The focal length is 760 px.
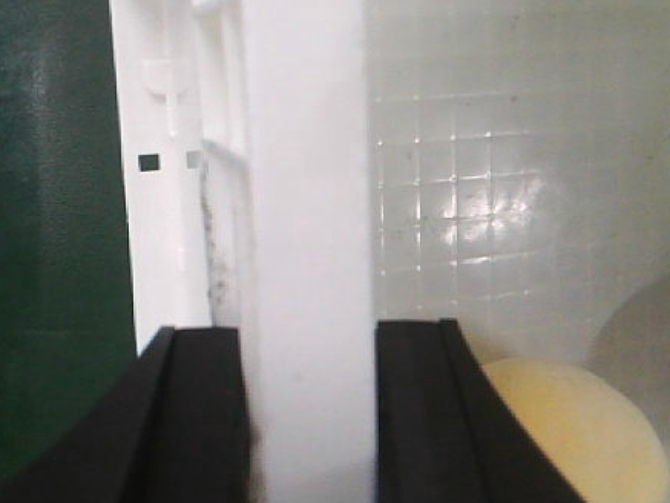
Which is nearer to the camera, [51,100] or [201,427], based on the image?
[201,427]

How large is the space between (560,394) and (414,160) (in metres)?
0.120

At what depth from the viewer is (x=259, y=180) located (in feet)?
0.282

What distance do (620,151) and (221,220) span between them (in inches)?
11.49

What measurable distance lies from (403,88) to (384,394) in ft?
0.917

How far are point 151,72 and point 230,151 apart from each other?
18.1 centimetres

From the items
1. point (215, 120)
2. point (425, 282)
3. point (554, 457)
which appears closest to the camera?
point (215, 120)

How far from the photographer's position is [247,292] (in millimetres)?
90

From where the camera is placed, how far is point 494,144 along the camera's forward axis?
0.348m

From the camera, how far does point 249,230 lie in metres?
0.090

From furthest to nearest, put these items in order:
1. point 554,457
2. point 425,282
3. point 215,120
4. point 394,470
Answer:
point 425,282, point 554,457, point 215,120, point 394,470

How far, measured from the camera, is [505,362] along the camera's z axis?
0.346 m

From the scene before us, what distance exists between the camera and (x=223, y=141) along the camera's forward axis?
11.6cm

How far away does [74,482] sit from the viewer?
0.075 m

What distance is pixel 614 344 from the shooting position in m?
0.378

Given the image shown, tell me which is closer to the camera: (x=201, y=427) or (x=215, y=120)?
(x=201, y=427)

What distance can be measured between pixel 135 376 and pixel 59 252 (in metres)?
0.266

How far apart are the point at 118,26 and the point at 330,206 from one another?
21.0 centimetres

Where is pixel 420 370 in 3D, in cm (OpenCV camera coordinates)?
(1.1, 1.5, 9.5)

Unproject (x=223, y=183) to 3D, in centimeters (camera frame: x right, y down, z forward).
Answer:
(-1.7, -1.1, 11.7)

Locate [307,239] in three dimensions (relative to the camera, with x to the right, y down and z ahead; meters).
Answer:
(-0.003, -0.001, 0.088)

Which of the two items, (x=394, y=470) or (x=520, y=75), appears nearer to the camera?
(x=394, y=470)

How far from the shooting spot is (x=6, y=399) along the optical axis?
343 millimetres
